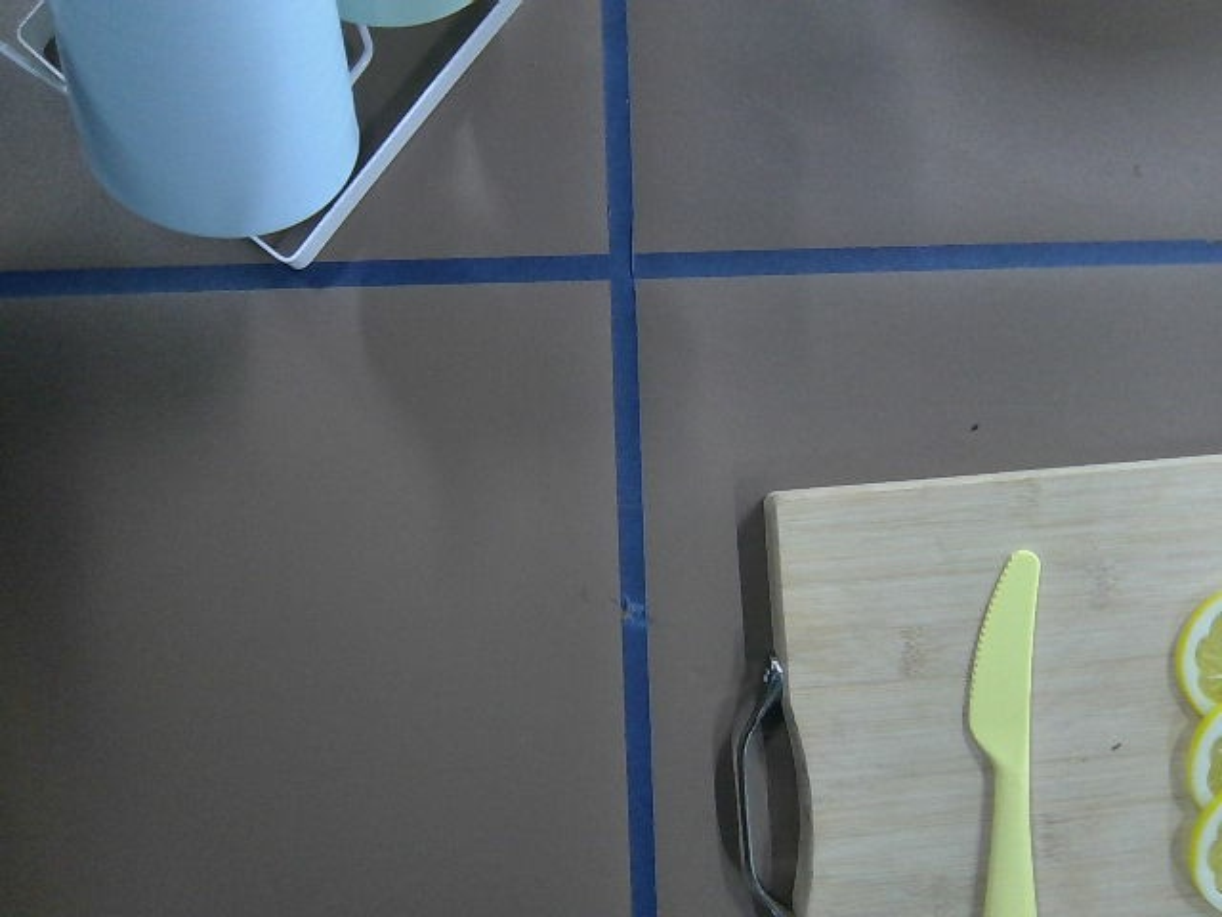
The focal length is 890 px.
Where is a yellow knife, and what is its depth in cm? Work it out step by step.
Pixel: (999, 696)
Edge pixels: (972, 733), (1027, 733)
Size in pixels = 1027 − 972 = 55 px
Physical size ≈ 2.1 cm
Depth = focal length × physical size / size in pixels = 890 × 2.1 / 55 = 34.0 cm
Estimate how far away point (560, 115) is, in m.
0.343
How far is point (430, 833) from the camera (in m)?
0.338
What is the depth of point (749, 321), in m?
0.346
